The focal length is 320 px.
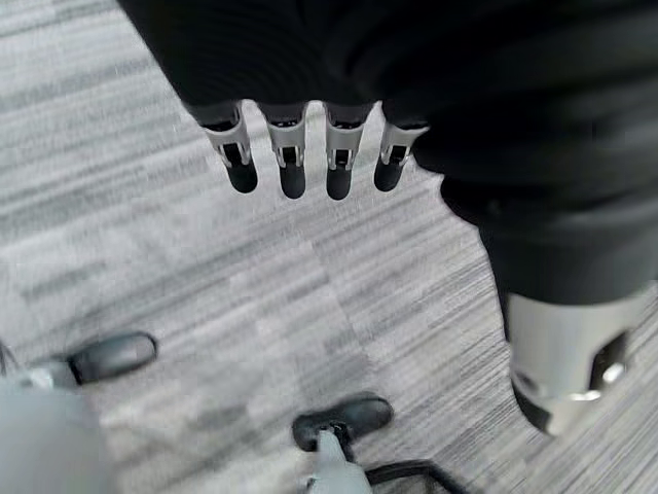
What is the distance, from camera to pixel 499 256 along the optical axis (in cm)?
9.1

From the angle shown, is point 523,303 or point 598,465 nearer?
point 523,303

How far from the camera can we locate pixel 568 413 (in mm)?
137

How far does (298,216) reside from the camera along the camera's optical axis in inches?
23.85

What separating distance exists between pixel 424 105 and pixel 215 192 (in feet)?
1.868

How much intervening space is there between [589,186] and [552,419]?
121 mm

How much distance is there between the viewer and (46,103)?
527 millimetres

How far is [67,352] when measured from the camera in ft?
1.654

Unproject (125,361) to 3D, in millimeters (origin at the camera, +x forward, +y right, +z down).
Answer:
(505, -329, 150)

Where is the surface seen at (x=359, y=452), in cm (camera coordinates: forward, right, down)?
(60.7, 4.3, 35.1)

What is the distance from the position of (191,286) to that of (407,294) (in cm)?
40.4

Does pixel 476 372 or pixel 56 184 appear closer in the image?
pixel 56 184

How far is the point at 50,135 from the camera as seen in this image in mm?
526

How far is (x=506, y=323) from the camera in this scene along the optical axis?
0.373ft

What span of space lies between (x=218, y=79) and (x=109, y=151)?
60.1 centimetres

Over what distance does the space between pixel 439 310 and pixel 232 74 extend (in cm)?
64.9

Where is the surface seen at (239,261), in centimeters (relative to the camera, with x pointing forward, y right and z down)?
(57.4, -17.4, -0.6)

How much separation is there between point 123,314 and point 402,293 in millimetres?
494

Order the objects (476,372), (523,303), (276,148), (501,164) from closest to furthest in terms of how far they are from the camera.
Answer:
(501,164)
(523,303)
(276,148)
(476,372)

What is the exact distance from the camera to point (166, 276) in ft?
1.788

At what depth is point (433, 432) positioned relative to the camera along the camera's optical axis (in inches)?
25.31

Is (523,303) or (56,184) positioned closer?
(523,303)

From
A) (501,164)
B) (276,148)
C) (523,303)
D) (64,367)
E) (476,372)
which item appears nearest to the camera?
(501,164)
